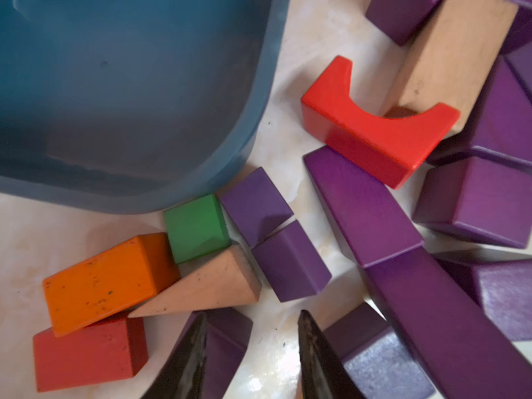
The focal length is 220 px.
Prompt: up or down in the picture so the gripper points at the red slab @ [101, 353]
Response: down

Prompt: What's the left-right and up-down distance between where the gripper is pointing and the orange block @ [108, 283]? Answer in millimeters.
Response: 70 millimetres to the left, then 2 millimetres up

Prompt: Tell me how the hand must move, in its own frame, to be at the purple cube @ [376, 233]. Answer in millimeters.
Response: 59 millimetres to the right, then 26 millimetres up, then 23 millimetres forward

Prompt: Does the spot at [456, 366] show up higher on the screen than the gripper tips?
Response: no

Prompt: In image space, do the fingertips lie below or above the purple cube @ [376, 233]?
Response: below

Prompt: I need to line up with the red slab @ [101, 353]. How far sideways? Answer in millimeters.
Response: 81 millimetres to the left

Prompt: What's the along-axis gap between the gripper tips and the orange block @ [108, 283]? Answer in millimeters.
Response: 18 millimetres

